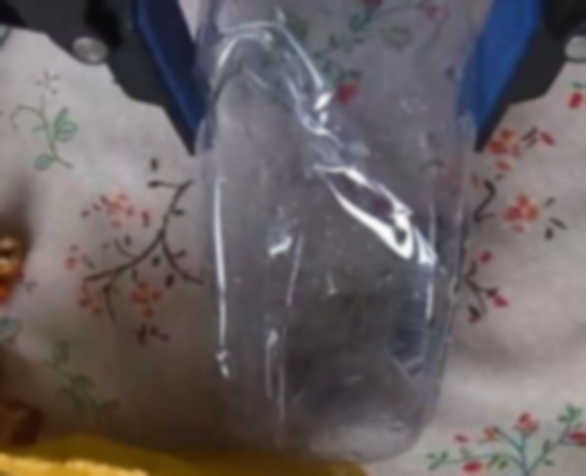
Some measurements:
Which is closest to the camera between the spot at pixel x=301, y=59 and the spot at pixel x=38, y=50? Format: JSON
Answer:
{"value": "spot at pixel x=301, y=59"}
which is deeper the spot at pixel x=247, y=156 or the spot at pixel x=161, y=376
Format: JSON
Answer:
{"value": "spot at pixel x=161, y=376"}
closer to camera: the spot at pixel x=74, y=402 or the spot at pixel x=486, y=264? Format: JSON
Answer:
{"value": "spot at pixel x=486, y=264"}
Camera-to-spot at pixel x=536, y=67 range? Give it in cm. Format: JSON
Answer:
{"value_cm": 8.0}
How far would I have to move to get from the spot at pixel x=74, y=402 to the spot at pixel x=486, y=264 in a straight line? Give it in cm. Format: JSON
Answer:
{"value_cm": 14.8}
